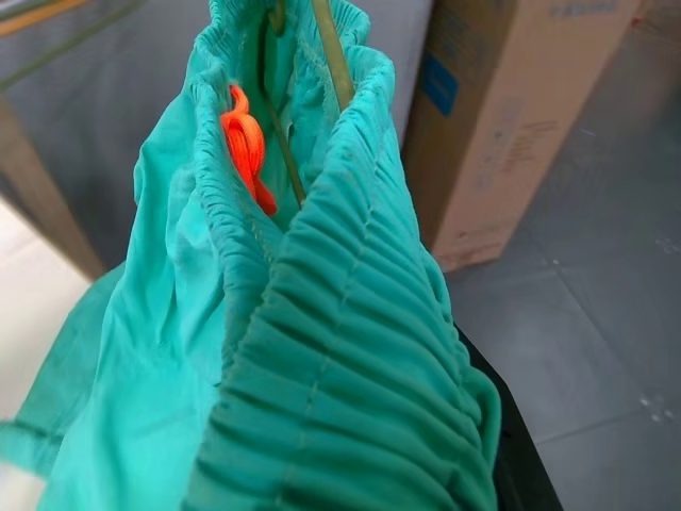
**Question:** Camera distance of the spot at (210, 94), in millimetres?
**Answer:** 113

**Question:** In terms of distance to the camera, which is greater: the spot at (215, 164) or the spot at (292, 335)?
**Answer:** spot at (215, 164)

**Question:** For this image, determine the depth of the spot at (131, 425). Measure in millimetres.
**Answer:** 186

